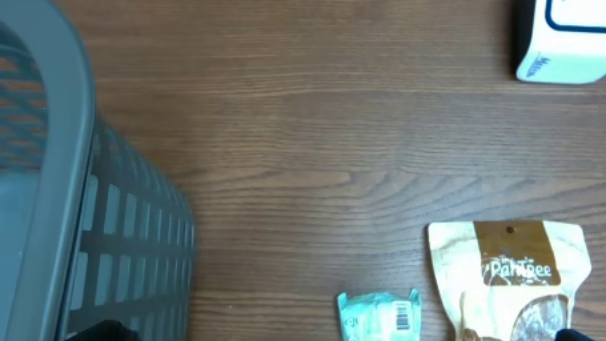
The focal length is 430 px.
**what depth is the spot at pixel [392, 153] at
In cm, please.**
43.8

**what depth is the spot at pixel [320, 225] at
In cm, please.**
42.8

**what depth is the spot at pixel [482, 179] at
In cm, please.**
42.2

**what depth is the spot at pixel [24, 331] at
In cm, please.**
15.2

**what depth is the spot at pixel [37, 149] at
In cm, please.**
38.4

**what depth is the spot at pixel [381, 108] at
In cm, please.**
45.1

